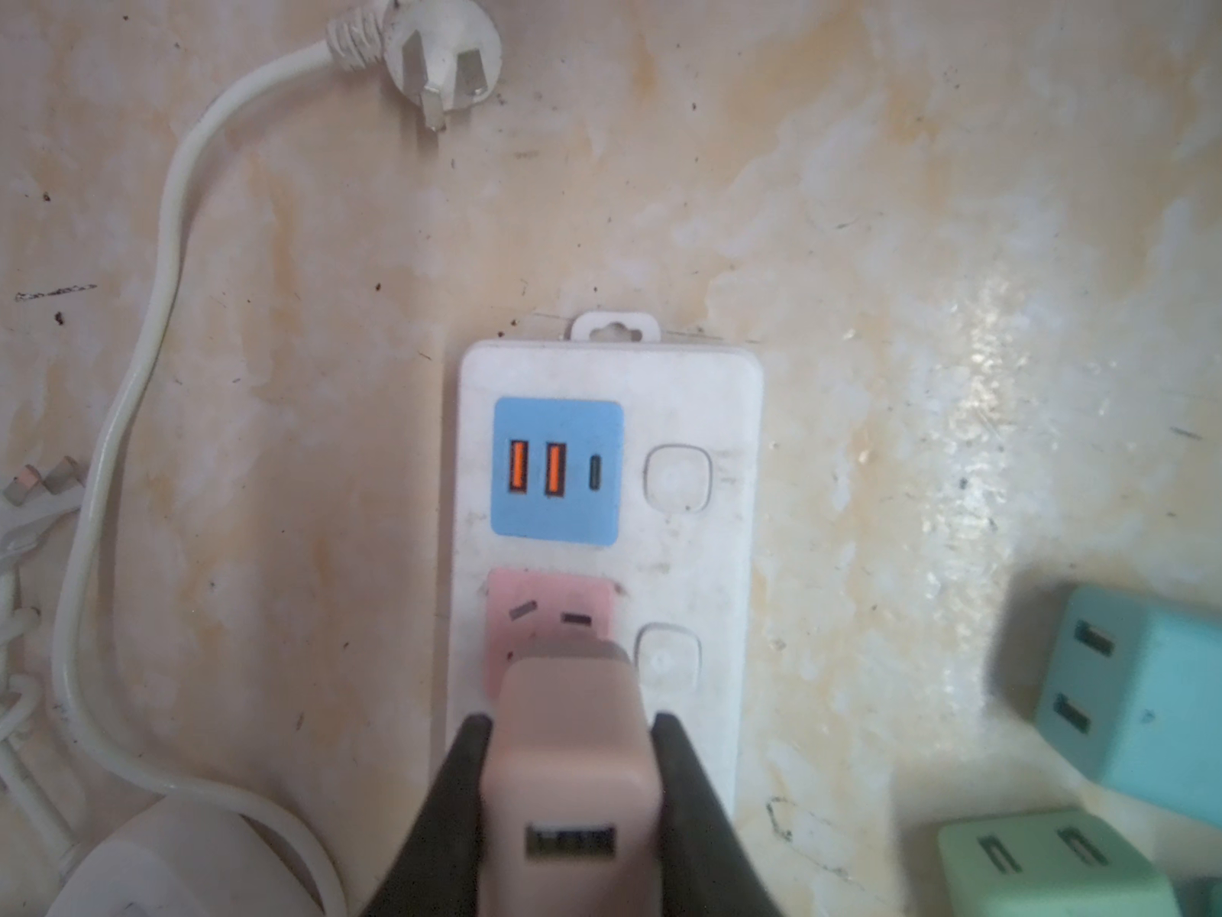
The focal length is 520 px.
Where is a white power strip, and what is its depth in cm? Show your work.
Pixel: (608, 437)
Opposite edges: (454, 547), (749, 567)
Size in the image = sqrt((749 - 454)**2 + (567 - 547)**2) = 296 px
Actual size ~ 7.5 cm
Distance = focal length * actual size / size in the image = 520 * 7.5 / 296 = 13.2 cm
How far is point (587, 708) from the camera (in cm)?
8.3
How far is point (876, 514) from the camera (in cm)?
14.4
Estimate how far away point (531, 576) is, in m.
0.134
